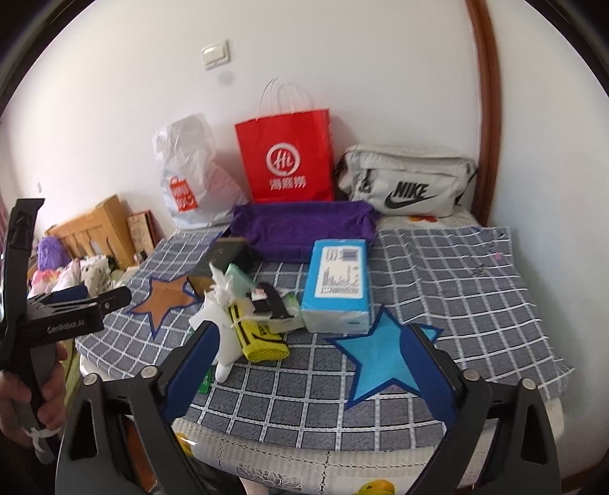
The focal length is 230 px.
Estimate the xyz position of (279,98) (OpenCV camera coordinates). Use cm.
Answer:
(-8.6, -46.1, 55.6)

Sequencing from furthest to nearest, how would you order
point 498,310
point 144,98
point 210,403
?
point 144,98 → point 498,310 → point 210,403

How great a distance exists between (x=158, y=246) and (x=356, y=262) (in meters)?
0.568

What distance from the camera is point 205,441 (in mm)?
205

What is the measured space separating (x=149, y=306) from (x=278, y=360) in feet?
1.047

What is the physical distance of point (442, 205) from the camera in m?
0.535

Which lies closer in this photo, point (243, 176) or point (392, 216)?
point (392, 216)

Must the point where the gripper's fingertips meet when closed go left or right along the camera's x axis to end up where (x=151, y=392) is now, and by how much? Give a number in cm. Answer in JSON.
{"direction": "left", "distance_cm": 5.2}

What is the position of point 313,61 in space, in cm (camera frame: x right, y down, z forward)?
(1.2, -54.8, 47.8)

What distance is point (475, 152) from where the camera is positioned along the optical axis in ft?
1.814

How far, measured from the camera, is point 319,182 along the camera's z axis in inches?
22.92

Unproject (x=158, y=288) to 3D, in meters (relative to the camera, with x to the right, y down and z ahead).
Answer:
(-0.339, 0.065, 0.449)

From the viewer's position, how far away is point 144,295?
43.2 cm

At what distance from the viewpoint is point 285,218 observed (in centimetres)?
61.4

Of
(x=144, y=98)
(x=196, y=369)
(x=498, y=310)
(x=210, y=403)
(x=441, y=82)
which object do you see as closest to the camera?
(x=196, y=369)

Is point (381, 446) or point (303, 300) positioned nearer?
point (381, 446)

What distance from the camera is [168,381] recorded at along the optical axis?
0.062 meters

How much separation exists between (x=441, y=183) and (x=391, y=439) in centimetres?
56.0

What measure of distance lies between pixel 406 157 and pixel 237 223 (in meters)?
0.463

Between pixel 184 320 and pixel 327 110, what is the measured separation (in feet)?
1.903

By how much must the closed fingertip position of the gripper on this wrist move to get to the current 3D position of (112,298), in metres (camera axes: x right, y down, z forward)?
(-0.170, -0.003, 0.018)

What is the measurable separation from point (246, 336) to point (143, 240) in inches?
36.40

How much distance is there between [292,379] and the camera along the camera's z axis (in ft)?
0.906

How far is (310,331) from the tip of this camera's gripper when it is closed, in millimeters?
213

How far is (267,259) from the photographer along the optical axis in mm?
475

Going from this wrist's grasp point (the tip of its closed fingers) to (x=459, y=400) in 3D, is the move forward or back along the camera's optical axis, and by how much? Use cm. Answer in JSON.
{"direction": "back", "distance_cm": 7.6}
